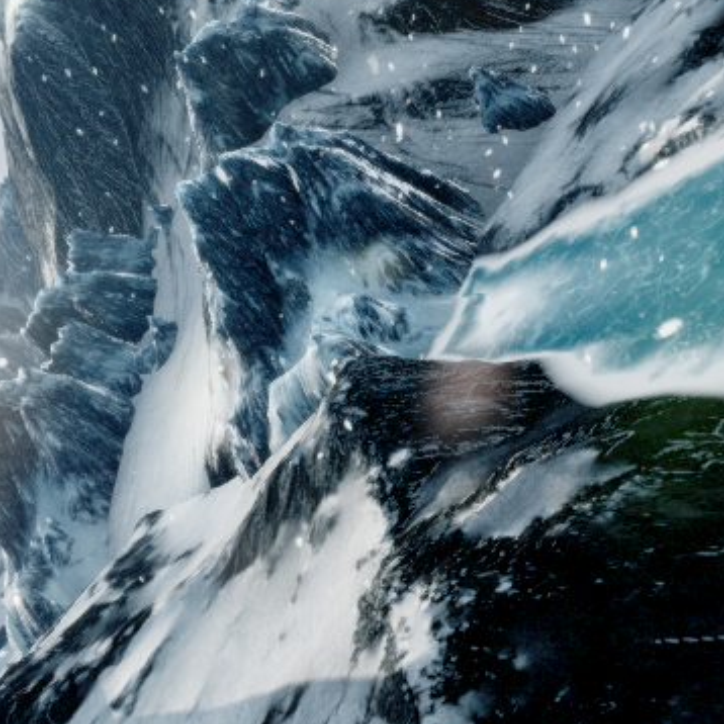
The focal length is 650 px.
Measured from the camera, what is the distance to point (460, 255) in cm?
1370

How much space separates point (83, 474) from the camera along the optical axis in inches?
855

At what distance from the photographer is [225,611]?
804 centimetres

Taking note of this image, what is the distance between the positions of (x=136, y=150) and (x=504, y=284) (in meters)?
29.0

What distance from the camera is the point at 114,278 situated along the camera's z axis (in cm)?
3014

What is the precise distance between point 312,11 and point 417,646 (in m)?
26.3

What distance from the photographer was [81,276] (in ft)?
99.4

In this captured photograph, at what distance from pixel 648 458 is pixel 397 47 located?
19.6 metres

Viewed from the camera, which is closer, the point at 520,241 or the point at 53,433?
the point at 520,241

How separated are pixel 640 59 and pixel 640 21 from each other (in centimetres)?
411

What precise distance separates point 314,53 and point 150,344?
1258 centimetres

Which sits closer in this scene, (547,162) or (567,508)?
(567,508)

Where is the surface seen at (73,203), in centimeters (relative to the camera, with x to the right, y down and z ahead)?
(-1617, -882, 3541)

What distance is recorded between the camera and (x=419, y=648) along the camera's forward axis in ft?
12.1

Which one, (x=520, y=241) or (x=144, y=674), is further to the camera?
(x=520, y=241)

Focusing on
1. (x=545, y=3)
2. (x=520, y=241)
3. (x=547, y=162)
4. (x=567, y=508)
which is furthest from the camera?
(x=545, y=3)

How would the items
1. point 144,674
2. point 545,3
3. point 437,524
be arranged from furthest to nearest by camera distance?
point 545,3 → point 144,674 → point 437,524

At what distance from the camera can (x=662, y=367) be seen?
6026 mm

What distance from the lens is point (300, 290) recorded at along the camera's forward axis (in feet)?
48.5

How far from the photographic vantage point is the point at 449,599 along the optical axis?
3874 millimetres

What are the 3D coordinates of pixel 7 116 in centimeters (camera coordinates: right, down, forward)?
(-2327, -1600, 4135)

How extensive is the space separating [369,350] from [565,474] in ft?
23.4

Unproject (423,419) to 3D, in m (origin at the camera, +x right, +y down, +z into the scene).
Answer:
(0.63, 0.62, 6.92)
